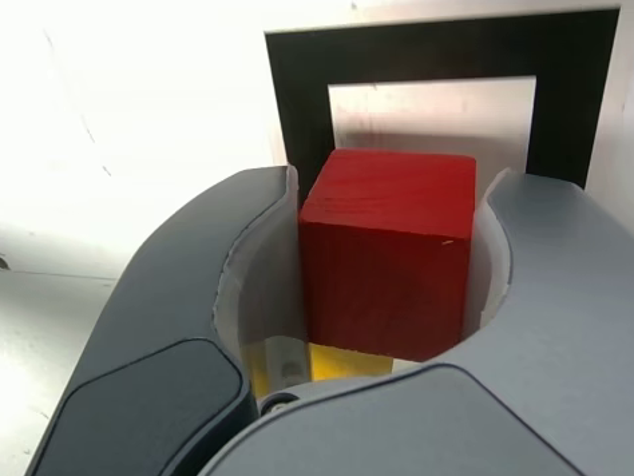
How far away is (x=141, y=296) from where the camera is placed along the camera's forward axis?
0.278 ft

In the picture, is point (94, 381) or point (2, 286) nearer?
point (94, 381)

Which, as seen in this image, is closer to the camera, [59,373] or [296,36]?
[296,36]

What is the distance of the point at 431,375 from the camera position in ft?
0.210

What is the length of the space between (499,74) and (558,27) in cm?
1.9

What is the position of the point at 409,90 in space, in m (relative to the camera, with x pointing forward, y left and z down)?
(0.160, -0.028, -0.045)

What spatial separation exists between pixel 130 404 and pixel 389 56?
12.4 centimetres

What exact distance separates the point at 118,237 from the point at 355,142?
0.391 ft

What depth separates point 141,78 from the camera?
177 millimetres

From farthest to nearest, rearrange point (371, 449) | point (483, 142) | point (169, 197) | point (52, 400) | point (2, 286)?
point (52, 400) > point (2, 286) > point (169, 197) > point (483, 142) > point (371, 449)

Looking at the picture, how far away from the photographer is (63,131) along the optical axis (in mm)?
199

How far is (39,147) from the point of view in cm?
20.7

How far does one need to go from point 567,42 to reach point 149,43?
0.127 metres

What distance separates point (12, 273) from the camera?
0.264 m

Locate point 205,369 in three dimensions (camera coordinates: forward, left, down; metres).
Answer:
(0.072, 0.015, 0.018)

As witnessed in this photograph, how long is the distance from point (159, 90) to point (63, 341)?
0.182m

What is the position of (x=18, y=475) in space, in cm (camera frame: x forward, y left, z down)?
(44.0, 25.5, 20.3)

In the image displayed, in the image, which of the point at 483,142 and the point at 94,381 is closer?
the point at 94,381

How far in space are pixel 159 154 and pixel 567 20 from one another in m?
0.141

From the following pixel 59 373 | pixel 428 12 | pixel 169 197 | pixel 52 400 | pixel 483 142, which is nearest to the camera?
pixel 428 12

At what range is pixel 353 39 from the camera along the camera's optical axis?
0.153 m

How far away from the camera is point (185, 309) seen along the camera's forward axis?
81mm

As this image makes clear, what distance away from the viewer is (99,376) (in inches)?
2.84
